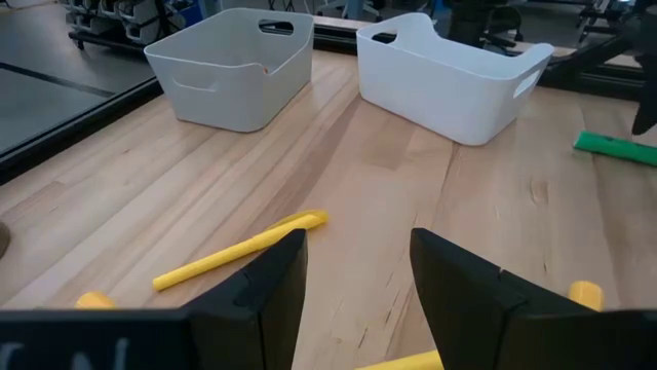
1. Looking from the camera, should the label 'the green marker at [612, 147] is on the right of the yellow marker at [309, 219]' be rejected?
No
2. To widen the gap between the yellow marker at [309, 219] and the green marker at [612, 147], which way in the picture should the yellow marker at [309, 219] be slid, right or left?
Left
